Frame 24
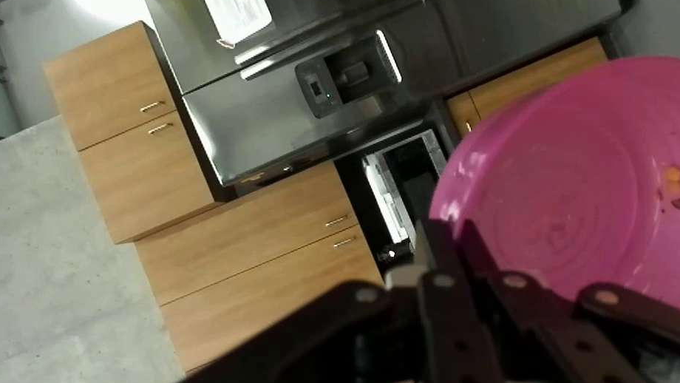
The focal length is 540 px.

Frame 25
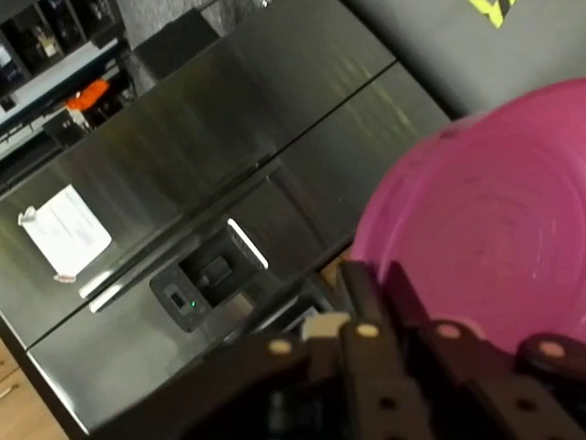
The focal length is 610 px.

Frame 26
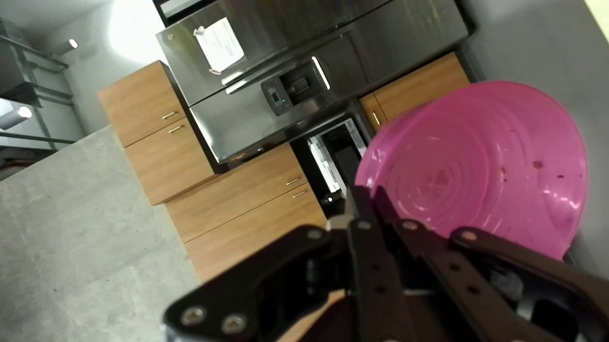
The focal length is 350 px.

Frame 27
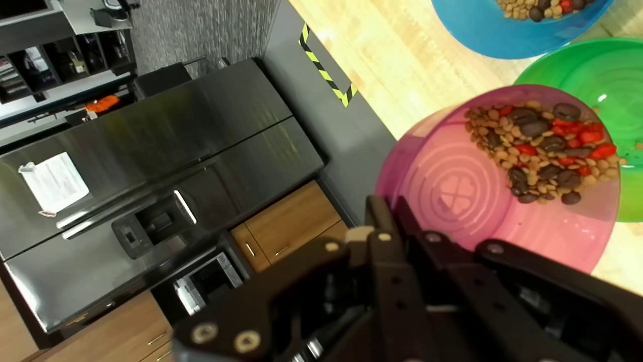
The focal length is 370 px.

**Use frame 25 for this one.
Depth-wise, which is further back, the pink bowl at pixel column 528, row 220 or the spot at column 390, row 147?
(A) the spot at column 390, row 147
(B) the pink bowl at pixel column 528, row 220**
A

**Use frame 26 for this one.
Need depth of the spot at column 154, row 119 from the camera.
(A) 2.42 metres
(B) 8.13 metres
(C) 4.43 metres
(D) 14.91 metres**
A

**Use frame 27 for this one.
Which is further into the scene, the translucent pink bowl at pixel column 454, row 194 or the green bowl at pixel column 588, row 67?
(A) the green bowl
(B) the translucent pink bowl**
A

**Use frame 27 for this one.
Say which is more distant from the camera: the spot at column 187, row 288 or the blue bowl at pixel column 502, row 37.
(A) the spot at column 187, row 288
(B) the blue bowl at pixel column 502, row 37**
A

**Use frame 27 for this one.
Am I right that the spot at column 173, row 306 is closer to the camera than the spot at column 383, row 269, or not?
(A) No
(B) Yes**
A

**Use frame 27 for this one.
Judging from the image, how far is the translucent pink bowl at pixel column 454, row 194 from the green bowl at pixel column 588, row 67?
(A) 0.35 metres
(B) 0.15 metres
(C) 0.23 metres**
B

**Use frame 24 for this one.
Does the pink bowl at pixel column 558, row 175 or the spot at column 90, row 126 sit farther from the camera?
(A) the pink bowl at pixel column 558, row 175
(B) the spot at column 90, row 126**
B

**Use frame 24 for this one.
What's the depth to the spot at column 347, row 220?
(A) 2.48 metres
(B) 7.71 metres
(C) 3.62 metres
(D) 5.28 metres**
A

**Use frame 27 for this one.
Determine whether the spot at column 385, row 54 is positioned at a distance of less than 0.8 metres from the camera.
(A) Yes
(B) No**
A

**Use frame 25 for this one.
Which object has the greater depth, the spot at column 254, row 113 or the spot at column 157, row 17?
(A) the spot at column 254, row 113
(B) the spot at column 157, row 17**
B

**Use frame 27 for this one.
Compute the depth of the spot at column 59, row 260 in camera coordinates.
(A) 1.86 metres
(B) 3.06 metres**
A

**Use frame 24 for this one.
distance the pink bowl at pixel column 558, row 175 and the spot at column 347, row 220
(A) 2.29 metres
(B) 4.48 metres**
A

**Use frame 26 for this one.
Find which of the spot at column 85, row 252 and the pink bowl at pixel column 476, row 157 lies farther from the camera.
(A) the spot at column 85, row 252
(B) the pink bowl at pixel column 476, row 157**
A

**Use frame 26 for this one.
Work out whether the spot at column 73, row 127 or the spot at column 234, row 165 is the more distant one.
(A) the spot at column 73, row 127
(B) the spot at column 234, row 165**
A

